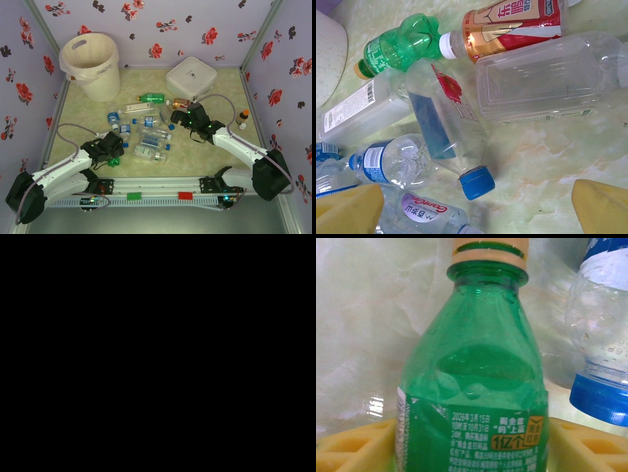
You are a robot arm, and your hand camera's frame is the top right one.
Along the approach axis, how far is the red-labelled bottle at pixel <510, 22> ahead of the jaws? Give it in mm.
Around 110 mm

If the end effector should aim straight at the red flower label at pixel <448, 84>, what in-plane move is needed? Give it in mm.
Left 29 mm, up 18 mm

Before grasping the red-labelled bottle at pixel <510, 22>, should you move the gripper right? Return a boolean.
True

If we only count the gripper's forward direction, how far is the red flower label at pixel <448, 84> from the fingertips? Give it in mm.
Around 130 mm

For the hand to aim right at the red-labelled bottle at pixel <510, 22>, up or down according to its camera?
Up

